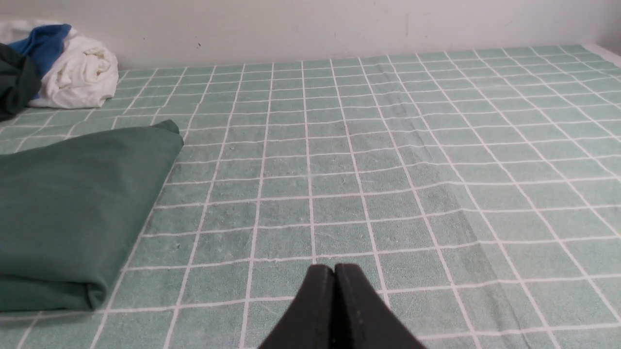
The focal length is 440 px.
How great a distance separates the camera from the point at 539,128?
49.7 centimetres

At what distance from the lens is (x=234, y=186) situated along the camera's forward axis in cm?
42.7

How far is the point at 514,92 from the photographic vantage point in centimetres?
58.2

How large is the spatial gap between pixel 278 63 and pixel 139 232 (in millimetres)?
450

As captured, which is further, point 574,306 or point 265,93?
point 265,93

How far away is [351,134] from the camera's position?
1.659ft

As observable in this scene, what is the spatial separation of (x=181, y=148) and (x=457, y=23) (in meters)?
0.50

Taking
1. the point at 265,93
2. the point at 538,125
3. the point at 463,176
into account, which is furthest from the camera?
the point at 265,93

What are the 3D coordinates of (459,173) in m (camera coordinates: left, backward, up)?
(-0.135, -0.426, 0.009)

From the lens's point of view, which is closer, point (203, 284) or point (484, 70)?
point (203, 284)

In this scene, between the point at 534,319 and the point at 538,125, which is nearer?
the point at 534,319

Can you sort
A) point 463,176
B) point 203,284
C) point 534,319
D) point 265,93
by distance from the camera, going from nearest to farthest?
point 534,319 < point 203,284 < point 463,176 < point 265,93

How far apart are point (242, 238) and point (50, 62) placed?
0.49 metres

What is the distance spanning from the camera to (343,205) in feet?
1.29

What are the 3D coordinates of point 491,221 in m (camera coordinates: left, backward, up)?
(-0.142, -0.365, -0.032)

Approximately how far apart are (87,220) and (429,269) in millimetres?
255

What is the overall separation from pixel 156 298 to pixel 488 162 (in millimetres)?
328

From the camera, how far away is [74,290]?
298mm

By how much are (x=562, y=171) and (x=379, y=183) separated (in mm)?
174

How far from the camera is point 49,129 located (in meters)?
0.56

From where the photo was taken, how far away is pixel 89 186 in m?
0.36

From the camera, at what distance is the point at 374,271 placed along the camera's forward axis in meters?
0.32

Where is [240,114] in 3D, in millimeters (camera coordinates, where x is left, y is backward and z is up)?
(102, -569, 88)
